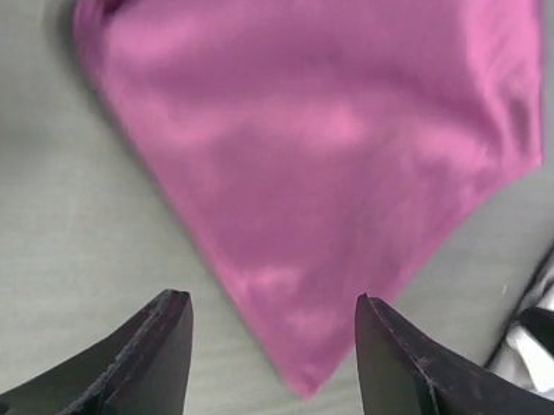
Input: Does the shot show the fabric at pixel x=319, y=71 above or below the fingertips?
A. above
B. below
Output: A. above
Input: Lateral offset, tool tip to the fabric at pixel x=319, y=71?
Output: Right 2.0 cm.
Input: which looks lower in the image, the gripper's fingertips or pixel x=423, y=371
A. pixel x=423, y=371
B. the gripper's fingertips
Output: A. pixel x=423, y=371
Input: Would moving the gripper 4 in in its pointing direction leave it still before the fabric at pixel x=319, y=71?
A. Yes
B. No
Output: A. Yes
